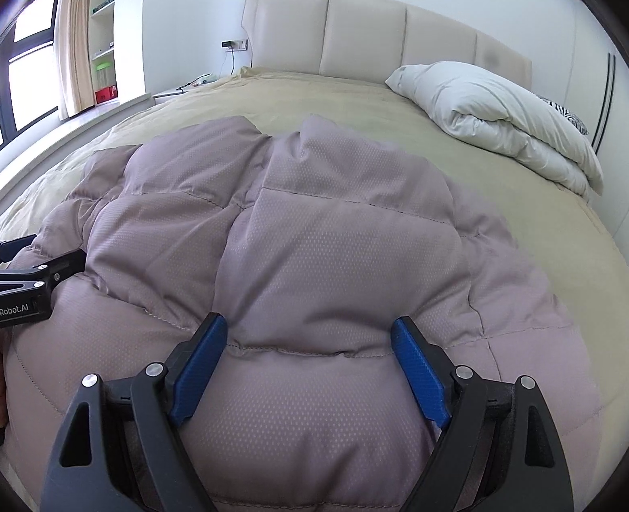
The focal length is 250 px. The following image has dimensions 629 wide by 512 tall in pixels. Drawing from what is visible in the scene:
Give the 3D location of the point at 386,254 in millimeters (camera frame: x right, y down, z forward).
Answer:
(33, 0, 113)

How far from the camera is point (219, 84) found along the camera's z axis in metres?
0.866

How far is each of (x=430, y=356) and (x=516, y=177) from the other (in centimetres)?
60.4

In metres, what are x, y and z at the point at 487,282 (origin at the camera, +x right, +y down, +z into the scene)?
(0.106, 0.016, 0.125)

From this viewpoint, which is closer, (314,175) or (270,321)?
(270,321)

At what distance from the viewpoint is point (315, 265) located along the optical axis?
0.108 m

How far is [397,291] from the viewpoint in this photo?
111 mm

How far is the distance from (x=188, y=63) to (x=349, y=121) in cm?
159.1

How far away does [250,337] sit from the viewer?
0.346ft

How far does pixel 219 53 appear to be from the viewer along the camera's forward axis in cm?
117.1

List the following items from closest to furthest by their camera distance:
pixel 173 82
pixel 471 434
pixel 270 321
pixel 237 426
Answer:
pixel 471 434 → pixel 237 426 → pixel 270 321 → pixel 173 82

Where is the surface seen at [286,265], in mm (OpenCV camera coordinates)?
(-12, 4, 108)

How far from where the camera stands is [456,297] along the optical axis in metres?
0.115

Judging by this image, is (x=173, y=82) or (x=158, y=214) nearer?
(x=158, y=214)

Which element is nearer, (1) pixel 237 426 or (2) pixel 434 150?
(1) pixel 237 426

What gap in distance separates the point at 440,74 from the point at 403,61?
0.622 metres

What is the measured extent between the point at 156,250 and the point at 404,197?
136 millimetres

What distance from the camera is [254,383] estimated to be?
8.6 centimetres

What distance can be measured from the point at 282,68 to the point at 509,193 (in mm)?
1338

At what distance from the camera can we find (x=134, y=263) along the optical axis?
10.2cm

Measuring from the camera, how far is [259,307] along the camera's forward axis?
106mm

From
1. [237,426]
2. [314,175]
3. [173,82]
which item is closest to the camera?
[237,426]

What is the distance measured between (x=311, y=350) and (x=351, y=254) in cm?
4.6
